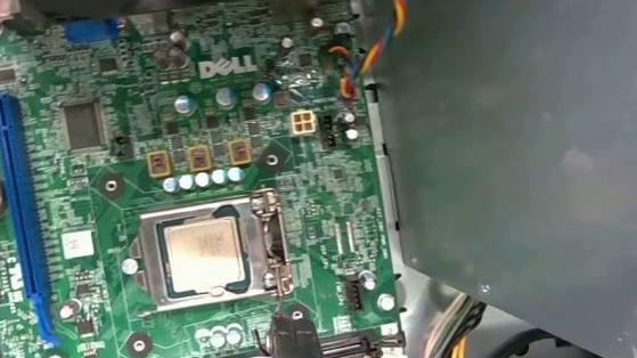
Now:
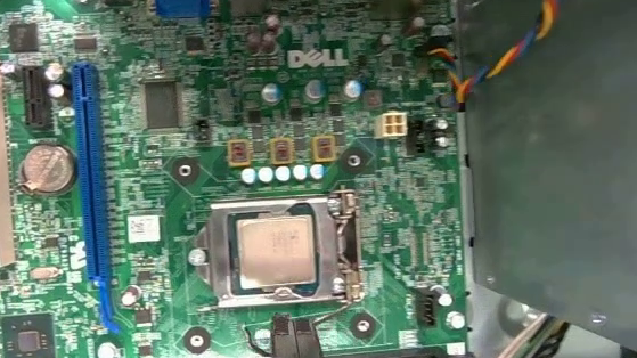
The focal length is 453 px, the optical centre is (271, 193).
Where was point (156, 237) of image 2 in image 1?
[90, 251]
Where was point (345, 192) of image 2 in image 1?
[265, 190]
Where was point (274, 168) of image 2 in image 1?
[194, 175]
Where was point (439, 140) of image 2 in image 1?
[348, 133]
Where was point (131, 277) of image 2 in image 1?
[70, 291]
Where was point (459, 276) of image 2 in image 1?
[386, 260]
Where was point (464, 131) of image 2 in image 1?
[379, 121]
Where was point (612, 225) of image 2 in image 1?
[484, 200]
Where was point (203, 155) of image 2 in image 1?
[127, 169]
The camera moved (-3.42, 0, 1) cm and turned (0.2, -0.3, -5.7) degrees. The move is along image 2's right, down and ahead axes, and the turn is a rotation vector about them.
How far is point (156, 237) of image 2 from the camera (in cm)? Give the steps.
Same point in image 1: (90, 251)
Lens distortion: small
Without the rotation = (90, 251) rotated by (-0.2, 0.3, 5.7) degrees = (88, 234)
Disparity in x = 88 - 156 = -68 px
Pixels from centre = 88 - 271 = -183 px
Depth = (focal length * move right - pixels from centre * move ahead) / disparity = (453 * (-3.42) - (-183) * 1) / (-68) = (-1549.26 - (-183)) / (-68) = -1366.26 / (-68) = 20.1 cm
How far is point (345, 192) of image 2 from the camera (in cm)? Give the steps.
Same point in image 1: (265, 190)
Lens distortion: small
Without the rotation = (265, 190) rotated by (-0.2, 0.3, 5.7) degrees = (268, 191)
Disparity in x = 268 - 345 = -77 px
Pixels from centre = 268 - 271 = -3 px
Depth = (focal length * move right - pixels from centre * move ahead) / disparity = (453 * (-3.42) - (-3) * 1) / (-77) = (-1549.26 - (-3)) / (-77) = -1546.26 / (-77) = 20.1 cm
